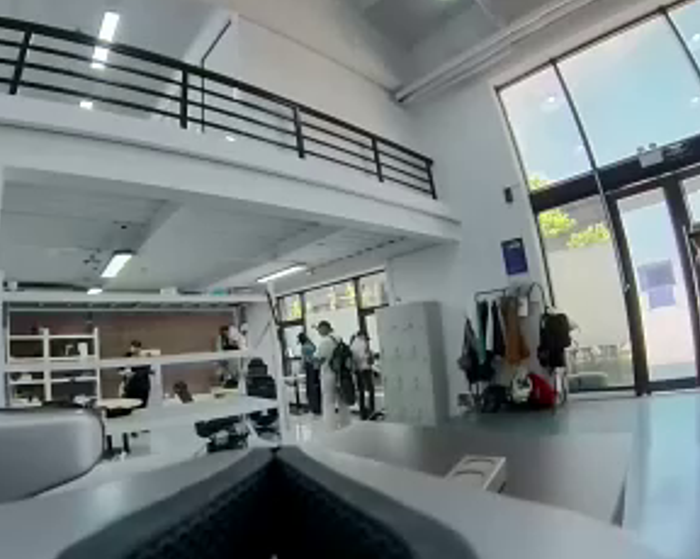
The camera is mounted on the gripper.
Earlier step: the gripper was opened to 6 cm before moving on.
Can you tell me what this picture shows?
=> It shows a bright, high-ceilinged indoor space with a railed upper level, shelves, lockers, a rack of clothes and a few people in the background, seen over a grey surface.
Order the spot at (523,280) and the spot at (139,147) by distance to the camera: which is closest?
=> the spot at (139,147)
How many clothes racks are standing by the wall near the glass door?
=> One
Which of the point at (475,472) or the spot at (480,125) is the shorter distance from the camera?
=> the point at (475,472)
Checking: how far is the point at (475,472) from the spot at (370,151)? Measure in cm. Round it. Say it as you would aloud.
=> four hundred thirty-eight centimetres
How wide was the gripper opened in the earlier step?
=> 6 cm
